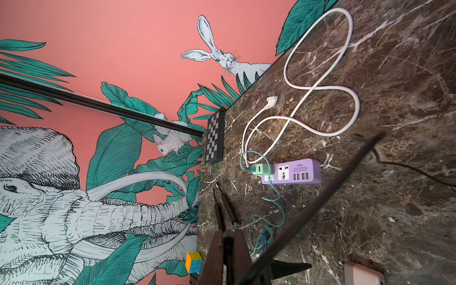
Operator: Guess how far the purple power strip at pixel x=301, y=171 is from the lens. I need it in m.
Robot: I'd say 0.369 metres.
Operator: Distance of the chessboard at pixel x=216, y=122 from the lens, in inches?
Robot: Looks like 32.1 inches.
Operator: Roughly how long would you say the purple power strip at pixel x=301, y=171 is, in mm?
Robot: Best guess, 111 millimetres.
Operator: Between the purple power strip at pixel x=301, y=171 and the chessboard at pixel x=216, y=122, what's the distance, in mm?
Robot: Around 527 millimetres.
